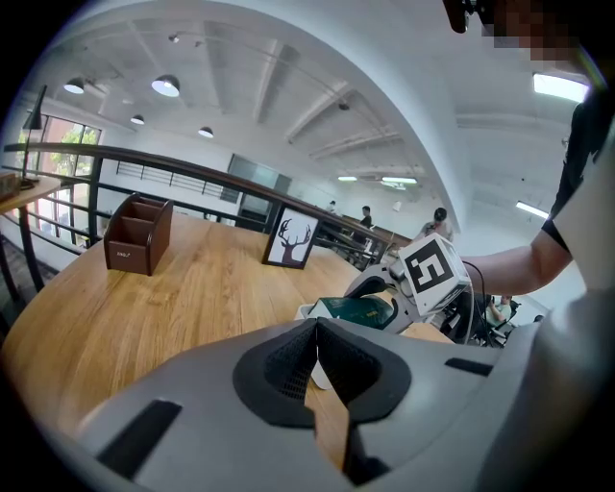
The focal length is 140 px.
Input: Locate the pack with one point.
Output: (358, 310)
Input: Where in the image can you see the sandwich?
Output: I can't answer that: there isn't a sandwich in the photo.
